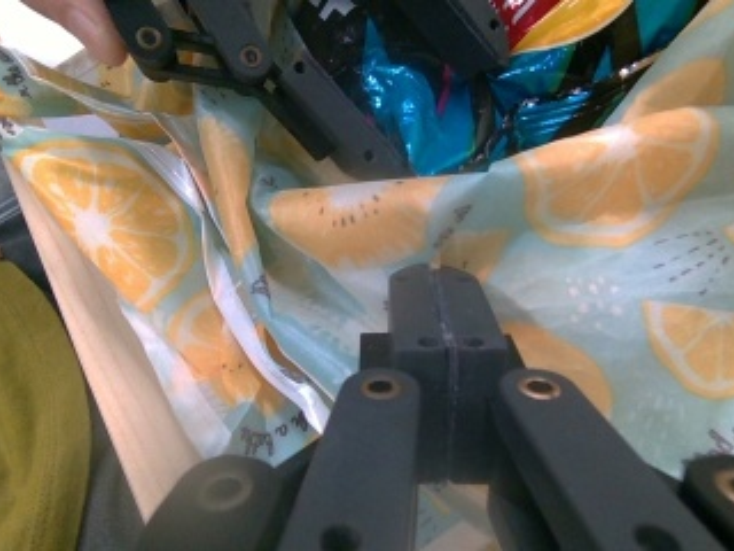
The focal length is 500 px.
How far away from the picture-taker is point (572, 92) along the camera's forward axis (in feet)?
0.493

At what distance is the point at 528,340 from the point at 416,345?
0.152ft

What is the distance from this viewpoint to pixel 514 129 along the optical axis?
0.154 meters

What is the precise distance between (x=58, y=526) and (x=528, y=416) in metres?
0.240

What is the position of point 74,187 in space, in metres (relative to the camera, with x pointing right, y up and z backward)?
(-0.094, 0.029, -0.164)

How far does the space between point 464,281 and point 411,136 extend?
64mm

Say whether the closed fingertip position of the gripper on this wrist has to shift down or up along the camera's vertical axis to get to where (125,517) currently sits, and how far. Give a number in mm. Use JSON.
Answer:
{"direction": "down", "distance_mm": 103}

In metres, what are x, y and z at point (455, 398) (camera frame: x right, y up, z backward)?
(0.015, -0.020, -0.081)

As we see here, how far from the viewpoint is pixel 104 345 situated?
7.15 inches

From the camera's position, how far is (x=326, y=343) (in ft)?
0.387

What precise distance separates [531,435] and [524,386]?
1.2 centimetres

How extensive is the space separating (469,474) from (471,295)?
3.4cm

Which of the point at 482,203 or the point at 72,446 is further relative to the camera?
the point at 72,446

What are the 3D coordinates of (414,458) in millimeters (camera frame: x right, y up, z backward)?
(6, -21, -58)

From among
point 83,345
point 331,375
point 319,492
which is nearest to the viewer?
point 319,492

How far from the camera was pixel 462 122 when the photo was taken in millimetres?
155

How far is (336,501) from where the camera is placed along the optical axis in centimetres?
5.2

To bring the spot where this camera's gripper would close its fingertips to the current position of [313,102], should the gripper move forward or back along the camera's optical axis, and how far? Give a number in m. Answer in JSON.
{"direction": "forward", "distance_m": 0.027}

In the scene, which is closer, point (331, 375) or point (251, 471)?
point (251, 471)

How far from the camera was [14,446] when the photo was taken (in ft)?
0.788

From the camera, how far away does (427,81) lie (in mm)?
155

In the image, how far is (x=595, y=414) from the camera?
6.5cm

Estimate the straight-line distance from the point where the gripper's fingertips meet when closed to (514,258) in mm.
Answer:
28

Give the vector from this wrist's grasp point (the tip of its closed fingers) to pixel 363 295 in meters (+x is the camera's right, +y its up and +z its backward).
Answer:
(-0.014, 0.002, -0.013)

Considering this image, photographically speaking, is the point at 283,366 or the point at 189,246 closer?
the point at 283,366

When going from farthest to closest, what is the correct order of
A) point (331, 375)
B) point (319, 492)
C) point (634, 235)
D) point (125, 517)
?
point (125, 517)
point (634, 235)
point (331, 375)
point (319, 492)
